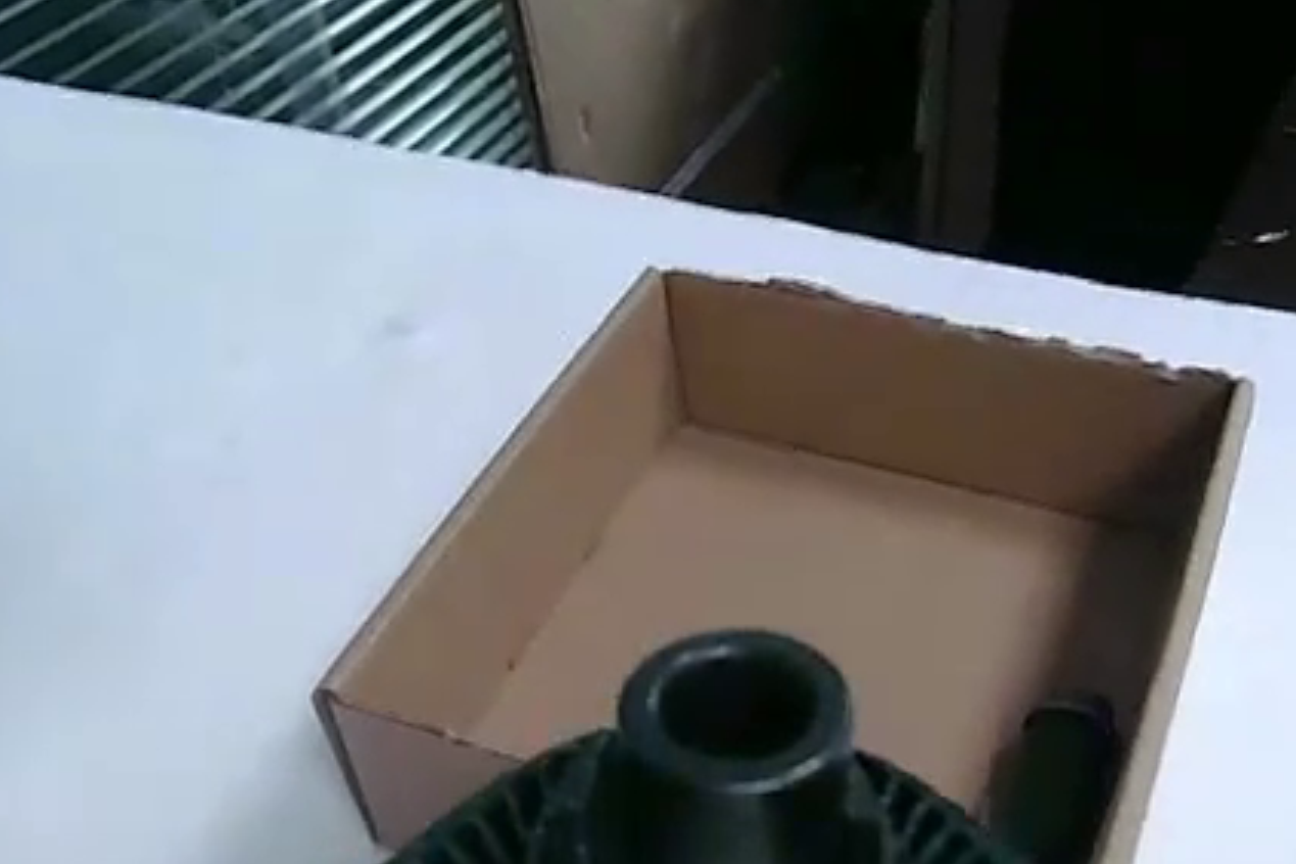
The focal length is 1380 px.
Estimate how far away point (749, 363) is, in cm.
36.5
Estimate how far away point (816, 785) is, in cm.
11.9
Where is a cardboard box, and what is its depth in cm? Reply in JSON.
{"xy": [978, 513], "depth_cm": 35.6}
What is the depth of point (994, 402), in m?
0.344
